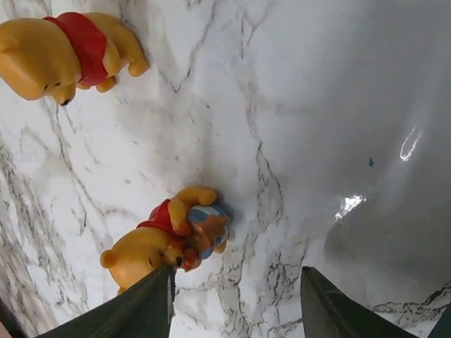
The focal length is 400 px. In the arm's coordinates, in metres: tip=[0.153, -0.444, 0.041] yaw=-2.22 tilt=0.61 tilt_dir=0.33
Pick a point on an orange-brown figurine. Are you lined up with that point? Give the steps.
Orange-brown figurine: pixel (49, 55)
Going straight down, the gripper lands at: (269, 240)
Offset right in the picture: about -0.059 m
Offset up in the picture: about 0.074 m
Picture right, in the arm's axes = (cos(yaw), sin(yaw)) = (cos(-2.22), sin(-2.22)) = (-0.605, -0.797)
Picture up, in the arm's axes = (-sin(yaw), cos(yaw)) = (0.797, -0.605)
Move = offset right * picture right + offset up * picture up = -0.059 * (-0.605, -0.797) + 0.074 * (0.797, -0.605) = (0.095, 0.002) m
Goal = tip + move = (0.153, -0.444) + (0.095, 0.002) = (0.248, -0.442) m
Distance to move = sqrt(0.095^2 + 0.002^2) = 0.095 m
Lined up (within 0.02 m)? 0.095 >= 0.02, so no
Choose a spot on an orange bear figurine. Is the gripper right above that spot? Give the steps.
Orange bear figurine: pixel (163, 240)
Going straight down, the gripper lands at: (269, 240)
Offset right in the picture: about -0.024 m
Offset up in the picture: about 0.013 m
Picture right, in the arm's axes = (cos(yaw), sin(yaw)) = (cos(-2.22), sin(-2.22)) = (-0.605, -0.797)
Picture up, in the arm's axes = (-sin(yaw), cos(yaw)) = (0.797, -0.605)
Move = offset right * picture right + offset up * picture up = -0.024 * (-0.605, -0.797) + 0.013 * (0.797, -0.605) = (0.025, 0.011) m
Goal = tip + move = (0.153, -0.444) + (0.025, 0.011) = (0.178, -0.433) m
Distance to move = sqrt(0.025^2 + 0.011^2) = 0.027 m
Lined up (within 0.02 m)? 0.027 >= 0.02, so no
